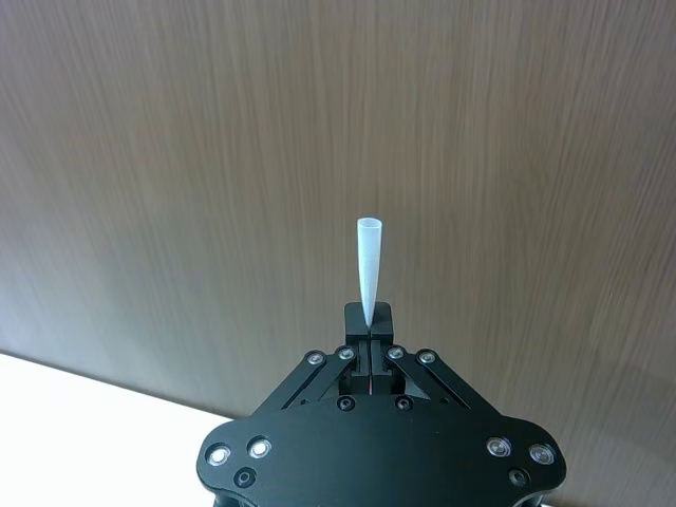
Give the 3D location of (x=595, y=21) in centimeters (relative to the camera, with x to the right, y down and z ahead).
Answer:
(12.2, -11.1, 19.6)

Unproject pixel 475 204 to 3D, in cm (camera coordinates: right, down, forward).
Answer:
(8.4, -3.0, 25.7)

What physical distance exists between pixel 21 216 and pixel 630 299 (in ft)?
1.716

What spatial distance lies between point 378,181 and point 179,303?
23.9 centimetres

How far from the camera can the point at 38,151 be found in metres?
0.355

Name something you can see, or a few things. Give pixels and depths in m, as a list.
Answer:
- straw [369,269]: 0.162 m

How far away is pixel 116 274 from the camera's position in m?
0.404

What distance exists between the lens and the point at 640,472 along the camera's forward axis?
316 mm

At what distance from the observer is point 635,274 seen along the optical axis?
0.807ft

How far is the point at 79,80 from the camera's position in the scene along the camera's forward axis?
30.5 cm

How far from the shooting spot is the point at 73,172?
354 millimetres

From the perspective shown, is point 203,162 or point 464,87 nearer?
point 464,87

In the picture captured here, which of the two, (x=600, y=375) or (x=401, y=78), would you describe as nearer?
(x=401, y=78)

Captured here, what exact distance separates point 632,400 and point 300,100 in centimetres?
30.5

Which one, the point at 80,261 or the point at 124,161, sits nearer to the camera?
the point at 124,161

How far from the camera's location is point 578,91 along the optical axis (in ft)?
0.694

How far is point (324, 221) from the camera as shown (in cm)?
29.7

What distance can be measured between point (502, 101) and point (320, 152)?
11.3 cm
